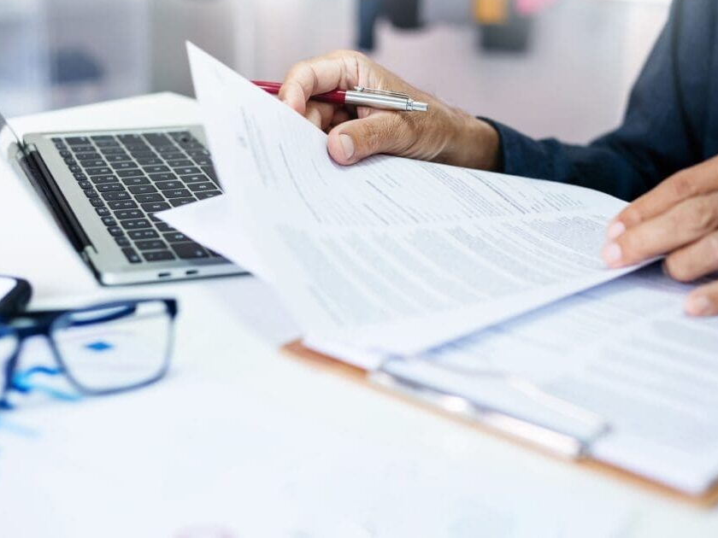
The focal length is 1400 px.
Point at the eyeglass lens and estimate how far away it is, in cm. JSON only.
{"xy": [114, 344], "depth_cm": 70.9}
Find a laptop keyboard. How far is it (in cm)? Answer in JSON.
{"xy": [142, 188], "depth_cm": 90.2}
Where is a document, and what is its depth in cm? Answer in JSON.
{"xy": [389, 229], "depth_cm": 78.0}
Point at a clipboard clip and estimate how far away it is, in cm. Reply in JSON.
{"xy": [496, 415], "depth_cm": 64.7}
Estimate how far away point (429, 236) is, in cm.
78.5
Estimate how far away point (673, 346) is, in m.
0.699
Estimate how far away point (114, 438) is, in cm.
63.9
